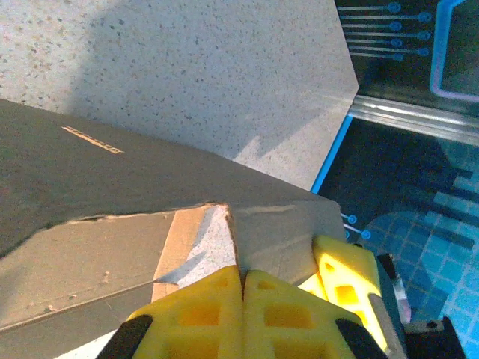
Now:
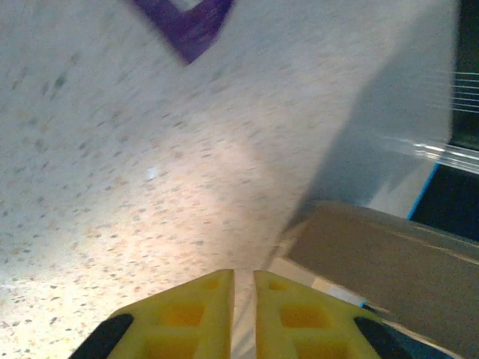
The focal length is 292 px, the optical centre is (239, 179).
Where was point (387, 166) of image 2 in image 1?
[252, 118]
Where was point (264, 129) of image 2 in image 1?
out of view
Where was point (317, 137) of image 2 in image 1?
[69, 80]
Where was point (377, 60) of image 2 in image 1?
out of view
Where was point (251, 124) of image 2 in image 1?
out of view
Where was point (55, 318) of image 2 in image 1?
out of view
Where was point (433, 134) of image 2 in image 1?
[328, 82]
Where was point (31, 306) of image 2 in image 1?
out of view
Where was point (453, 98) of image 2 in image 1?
[347, 40]
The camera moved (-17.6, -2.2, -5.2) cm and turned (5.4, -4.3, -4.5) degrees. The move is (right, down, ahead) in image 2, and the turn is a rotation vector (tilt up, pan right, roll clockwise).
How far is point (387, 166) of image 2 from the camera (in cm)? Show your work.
Same point in image 1: (252, 118)
Lens distortion: small
Corrected for the turn = (252, 118) rotated by (-5.4, 4.3, 4.5) degrees = (277, 148)
Shift in x = 277 - 387 = -110 px
Pixels from centre = 277 - 239 = 38 px
Depth = (focal length * move right - pixels from centre * move ahead) / shift = (292 * (-17.6) - 38 * (-5.2)) / (-110) = (-5139.2 - (-197.6)) / (-110) = -4941.6 / (-110) = 44.9 cm
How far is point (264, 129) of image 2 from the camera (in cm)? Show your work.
Same point in image 1: out of view, so can't triangulate
Depth ~ 22.0 cm
